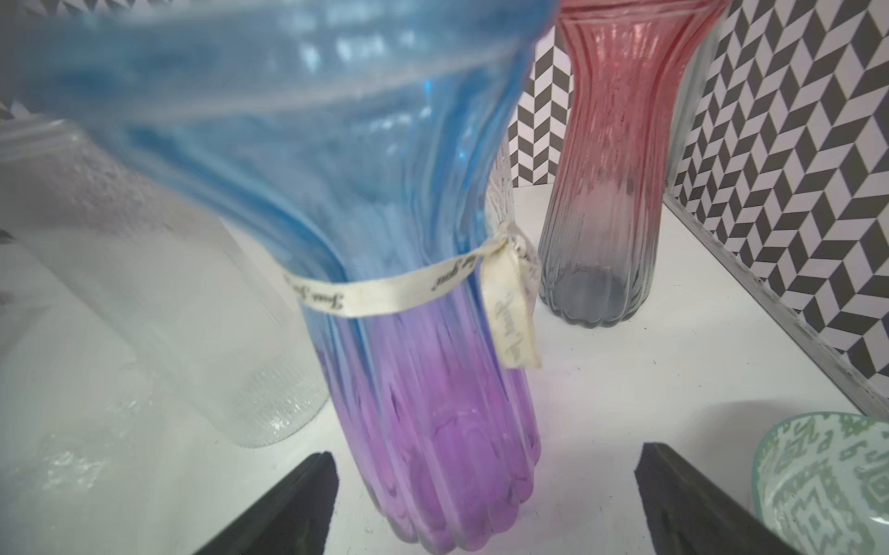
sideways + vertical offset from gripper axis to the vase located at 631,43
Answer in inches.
The gripper should go 3.3 in right and 4.8 in up.
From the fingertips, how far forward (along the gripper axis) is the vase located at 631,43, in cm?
The vase located at 631,43 is 13.6 cm ahead.
